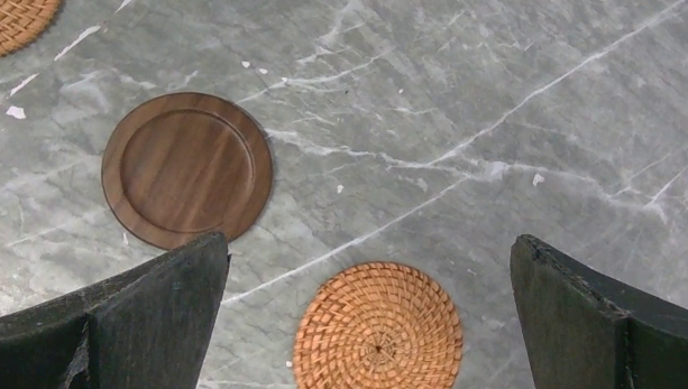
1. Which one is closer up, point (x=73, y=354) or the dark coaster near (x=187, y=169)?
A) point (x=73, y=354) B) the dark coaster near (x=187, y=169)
A)
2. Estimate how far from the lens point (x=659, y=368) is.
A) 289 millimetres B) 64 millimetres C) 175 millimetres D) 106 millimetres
B)
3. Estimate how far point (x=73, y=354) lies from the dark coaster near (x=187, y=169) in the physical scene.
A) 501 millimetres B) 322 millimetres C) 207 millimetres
C)
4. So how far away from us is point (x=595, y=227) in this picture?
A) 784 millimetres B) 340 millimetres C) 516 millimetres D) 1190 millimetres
B)
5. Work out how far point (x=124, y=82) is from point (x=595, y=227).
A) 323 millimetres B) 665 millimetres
A)
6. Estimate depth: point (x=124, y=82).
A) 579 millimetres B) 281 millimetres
B)
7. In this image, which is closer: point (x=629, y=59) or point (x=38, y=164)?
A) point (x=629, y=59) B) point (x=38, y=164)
B)
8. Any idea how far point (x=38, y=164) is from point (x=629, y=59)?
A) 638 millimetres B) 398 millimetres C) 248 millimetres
B)
